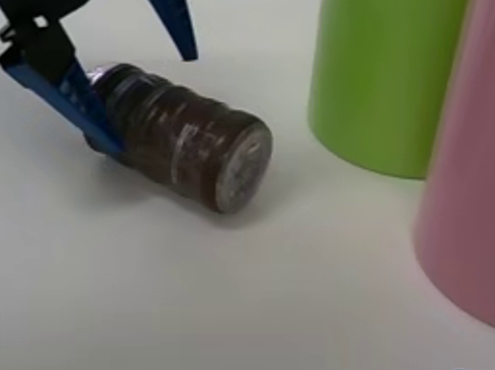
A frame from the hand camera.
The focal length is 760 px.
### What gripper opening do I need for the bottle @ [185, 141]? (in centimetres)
6 cm

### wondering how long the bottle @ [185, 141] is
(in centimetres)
11 cm

